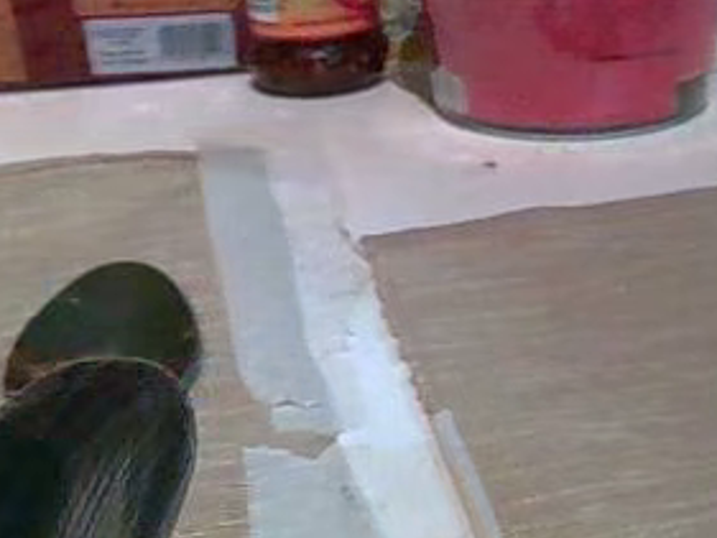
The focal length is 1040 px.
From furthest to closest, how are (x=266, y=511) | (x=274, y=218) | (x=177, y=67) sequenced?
(x=177, y=67), (x=274, y=218), (x=266, y=511)

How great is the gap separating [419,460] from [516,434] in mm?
19

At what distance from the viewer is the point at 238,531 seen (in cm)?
17.4

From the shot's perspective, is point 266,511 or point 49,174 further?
point 49,174

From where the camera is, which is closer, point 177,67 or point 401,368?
point 401,368

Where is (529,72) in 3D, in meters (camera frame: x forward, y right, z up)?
(0.343, 0.056, 0.065)

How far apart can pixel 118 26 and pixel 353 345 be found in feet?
0.890

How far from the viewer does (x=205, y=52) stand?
0.457 meters

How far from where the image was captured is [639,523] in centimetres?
16.6

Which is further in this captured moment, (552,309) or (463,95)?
(463,95)

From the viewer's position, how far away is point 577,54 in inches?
13.20

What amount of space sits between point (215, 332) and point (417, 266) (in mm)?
55

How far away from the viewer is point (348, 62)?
0.418 m

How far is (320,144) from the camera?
0.369 meters

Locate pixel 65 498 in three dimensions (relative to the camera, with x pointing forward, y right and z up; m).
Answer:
(0.075, -0.021, -0.017)

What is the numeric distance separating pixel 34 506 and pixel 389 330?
0.544ft

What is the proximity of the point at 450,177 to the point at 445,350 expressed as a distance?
0.112m

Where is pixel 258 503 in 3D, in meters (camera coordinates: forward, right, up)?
(0.181, -0.017, -0.041)

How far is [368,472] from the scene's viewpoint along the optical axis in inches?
7.34

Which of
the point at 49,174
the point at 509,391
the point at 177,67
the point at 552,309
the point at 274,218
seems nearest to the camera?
the point at 509,391

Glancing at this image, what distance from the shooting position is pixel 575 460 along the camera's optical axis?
7.21 inches

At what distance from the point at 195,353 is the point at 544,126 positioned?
0.554 feet

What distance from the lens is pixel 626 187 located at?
1.009 ft
